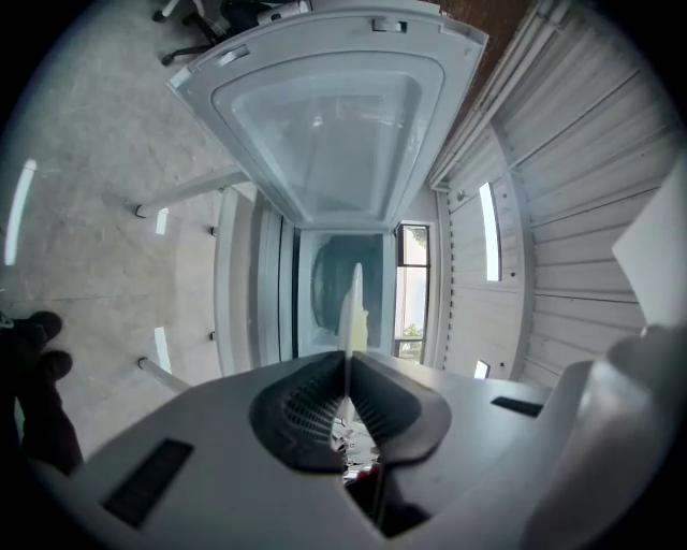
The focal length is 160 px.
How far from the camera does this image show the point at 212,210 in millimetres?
805

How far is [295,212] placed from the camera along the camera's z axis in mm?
271

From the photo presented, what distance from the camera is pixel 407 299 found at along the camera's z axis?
3.174 m

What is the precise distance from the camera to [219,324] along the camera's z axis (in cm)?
34.0

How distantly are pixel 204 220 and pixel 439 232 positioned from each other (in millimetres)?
3494

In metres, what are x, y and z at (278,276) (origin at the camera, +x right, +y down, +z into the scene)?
(-0.136, 0.006, 0.319)

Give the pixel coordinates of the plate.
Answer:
[352, 306]

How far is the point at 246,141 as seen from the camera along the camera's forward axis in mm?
118

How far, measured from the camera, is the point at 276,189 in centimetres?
20.1

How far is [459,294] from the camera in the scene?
2499mm

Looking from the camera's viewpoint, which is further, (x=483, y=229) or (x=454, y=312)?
(x=454, y=312)

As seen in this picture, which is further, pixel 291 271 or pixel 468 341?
pixel 468 341

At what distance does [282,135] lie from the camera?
12.2cm

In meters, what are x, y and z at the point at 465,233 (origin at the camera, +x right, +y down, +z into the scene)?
(2.040, -0.681, 2.328)

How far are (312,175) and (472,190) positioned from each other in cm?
297.7

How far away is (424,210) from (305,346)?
344.1 cm

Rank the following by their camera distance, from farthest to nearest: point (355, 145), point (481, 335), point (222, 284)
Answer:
1. point (481, 335)
2. point (222, 284)
3. point (355, 145)

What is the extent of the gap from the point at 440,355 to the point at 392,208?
3.600 m
